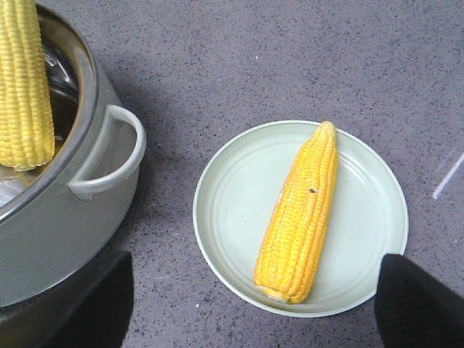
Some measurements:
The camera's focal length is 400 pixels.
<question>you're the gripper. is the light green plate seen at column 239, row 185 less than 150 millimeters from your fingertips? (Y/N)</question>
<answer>N.</answer>
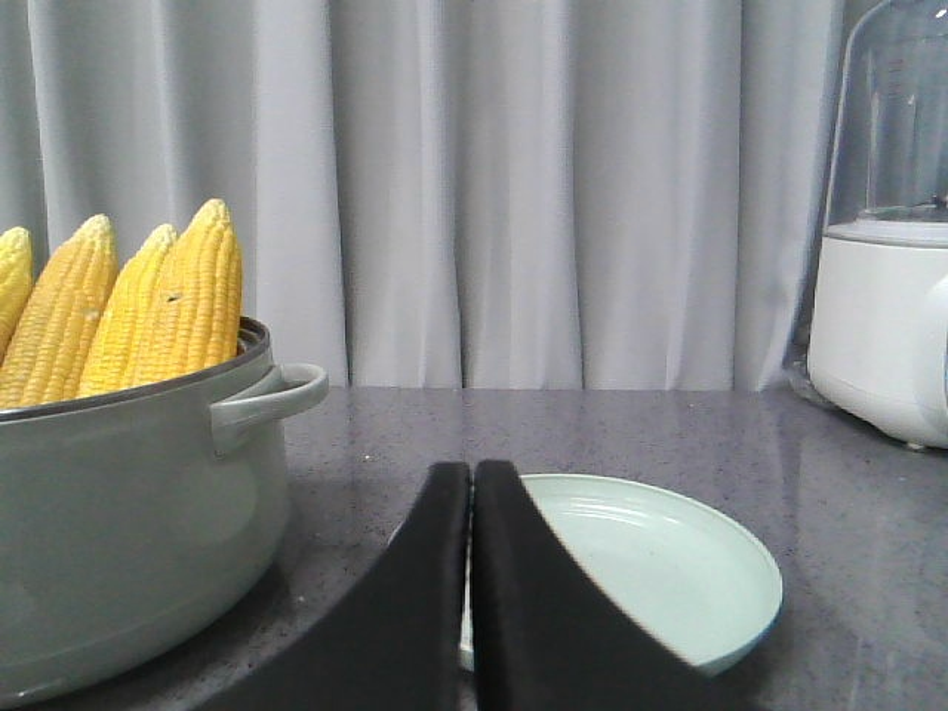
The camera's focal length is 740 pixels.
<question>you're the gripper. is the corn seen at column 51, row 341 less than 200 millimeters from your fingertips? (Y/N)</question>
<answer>N.</answer>
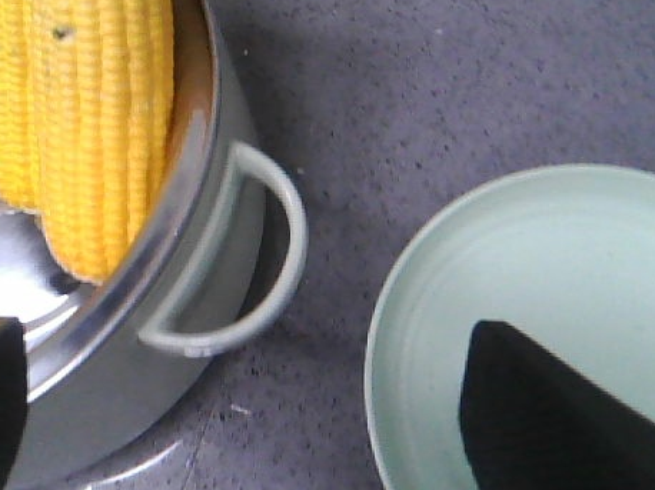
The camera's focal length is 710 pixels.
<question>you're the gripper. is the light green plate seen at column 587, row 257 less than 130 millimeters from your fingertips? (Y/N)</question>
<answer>N.</answer>
